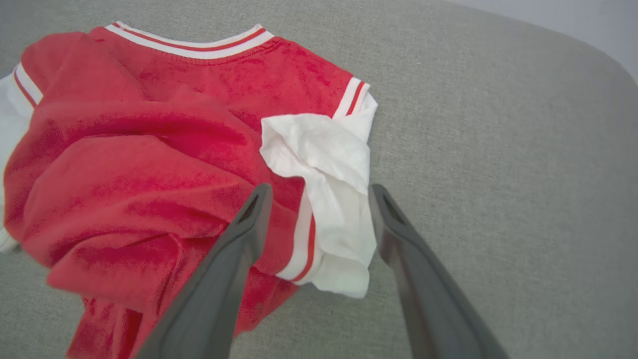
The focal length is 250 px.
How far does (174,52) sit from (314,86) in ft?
0.412

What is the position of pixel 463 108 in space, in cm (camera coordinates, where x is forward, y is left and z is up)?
(21.2, -12.8, 5.9)

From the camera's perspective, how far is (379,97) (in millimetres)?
207

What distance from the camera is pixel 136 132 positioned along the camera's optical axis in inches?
5.50

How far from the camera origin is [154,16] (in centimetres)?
22.8

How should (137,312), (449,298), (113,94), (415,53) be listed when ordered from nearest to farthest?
(449,298) → (137,312) → (113,94) → (415,53)

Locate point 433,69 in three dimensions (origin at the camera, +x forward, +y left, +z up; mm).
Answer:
(227, -109, 101)

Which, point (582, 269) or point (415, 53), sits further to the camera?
point (415, 53)

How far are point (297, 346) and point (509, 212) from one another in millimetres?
180

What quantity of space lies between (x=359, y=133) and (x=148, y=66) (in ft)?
0.588

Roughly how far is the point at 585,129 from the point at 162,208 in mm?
355

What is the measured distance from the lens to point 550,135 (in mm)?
213

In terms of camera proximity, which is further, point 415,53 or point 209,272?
point 415,53

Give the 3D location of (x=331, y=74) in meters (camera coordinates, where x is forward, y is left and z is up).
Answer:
(0.201, -0.011, 0.084)

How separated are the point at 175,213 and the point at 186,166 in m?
0.024

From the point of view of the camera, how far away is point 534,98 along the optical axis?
0.227 metres

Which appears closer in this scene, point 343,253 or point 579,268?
point 343,253

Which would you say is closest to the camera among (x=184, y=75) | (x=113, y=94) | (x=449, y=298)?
(x=449, y=298)

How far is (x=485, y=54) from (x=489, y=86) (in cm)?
4.6

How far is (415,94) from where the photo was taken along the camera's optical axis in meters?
0.212

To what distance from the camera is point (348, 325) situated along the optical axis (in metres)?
0.152

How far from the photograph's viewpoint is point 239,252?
0.242 ft

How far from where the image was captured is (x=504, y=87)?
0.748 ft
